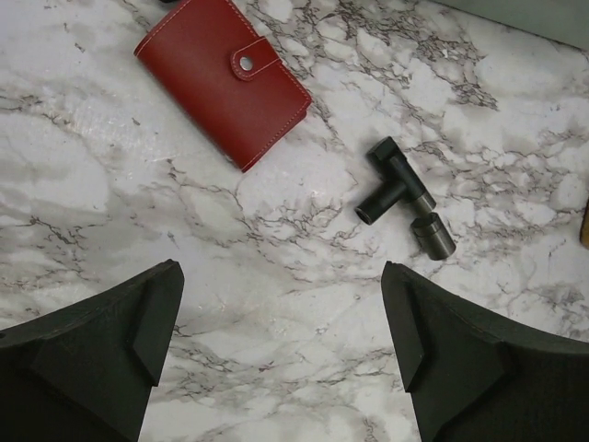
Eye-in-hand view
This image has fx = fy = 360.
[request] When laying out callouts, which side of the black T-shaped fitting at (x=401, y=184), left or right, is nearer the gripper?
[reply] left
[request] With the camera turning leftward, would whatever is at the centre of the current view leave the shot earlier or later than the black T-shaped fitting?
[reply] later
[request] To close the horizontal gap between the dark cylinder at (x=430, y=232) and the gripper by moving only the gripper, should it be shifted right or left?
[reply] right
